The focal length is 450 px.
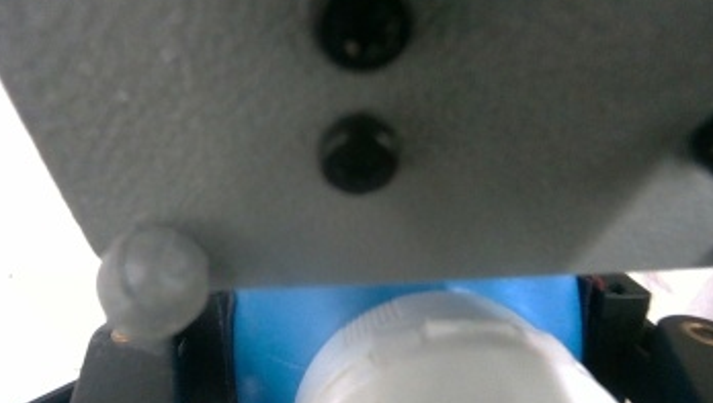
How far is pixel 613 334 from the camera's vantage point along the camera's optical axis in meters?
0.076

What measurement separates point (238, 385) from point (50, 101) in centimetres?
5.6

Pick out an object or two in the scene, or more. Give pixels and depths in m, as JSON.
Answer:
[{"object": "white cap", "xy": [453, 389], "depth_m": 0.050}]

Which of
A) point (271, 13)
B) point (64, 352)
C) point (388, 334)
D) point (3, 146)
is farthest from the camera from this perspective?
point (64, 352)

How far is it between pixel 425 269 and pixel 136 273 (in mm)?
30

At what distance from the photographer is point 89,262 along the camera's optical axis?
28.4 cm

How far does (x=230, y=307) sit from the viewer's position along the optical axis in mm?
73

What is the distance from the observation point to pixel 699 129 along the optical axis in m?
0.040

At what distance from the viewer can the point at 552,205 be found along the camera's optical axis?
45 millimetres

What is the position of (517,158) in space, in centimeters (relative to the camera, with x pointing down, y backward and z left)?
(-0.4, -4.1, -1.5)

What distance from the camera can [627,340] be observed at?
7.6cm

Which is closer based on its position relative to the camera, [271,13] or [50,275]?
[271,13]

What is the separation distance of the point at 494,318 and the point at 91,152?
0.161 ft

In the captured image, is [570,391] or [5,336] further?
[5,336]

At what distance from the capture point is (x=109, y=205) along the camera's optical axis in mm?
41

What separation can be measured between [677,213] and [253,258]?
4.4cm

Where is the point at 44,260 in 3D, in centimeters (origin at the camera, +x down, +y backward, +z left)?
(3.9, -28.0, 20.3)

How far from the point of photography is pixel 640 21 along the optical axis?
0.035 meters
